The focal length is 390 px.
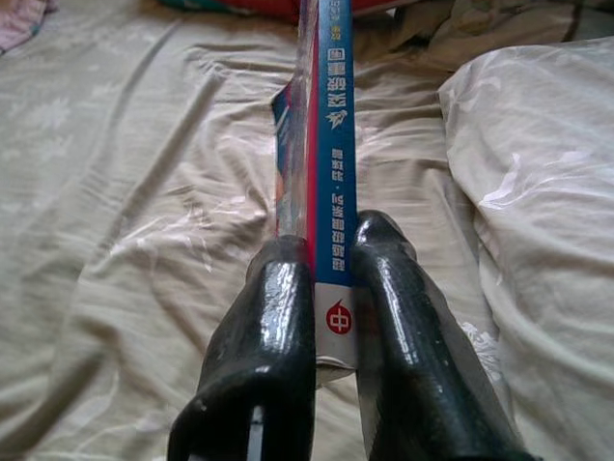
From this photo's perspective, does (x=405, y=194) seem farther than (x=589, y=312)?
Yes

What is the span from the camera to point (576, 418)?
223mm

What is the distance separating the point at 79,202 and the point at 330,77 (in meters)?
0.464

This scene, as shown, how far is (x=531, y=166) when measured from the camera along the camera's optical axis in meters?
0.361

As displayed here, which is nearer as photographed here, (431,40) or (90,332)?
(90,332)

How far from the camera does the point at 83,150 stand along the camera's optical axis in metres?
0.556

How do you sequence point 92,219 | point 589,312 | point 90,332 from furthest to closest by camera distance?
point 92,219, point 90,332, point 589,312

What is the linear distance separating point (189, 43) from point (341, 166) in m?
0.824

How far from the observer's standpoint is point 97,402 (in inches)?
12.09

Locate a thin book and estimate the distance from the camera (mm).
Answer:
(321, 173), 98 mm

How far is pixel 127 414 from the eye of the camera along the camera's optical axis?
0.985ft

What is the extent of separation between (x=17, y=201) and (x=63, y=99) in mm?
271

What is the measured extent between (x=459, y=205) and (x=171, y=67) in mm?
590

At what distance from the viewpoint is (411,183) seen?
1.590 ft

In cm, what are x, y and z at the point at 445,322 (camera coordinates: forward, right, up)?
(6.5, 2.3, -1.6)

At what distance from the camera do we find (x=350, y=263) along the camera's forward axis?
0.283 feet

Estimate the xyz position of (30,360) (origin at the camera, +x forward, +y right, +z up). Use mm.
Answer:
(333, -240, -113)

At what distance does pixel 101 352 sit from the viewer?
331mm
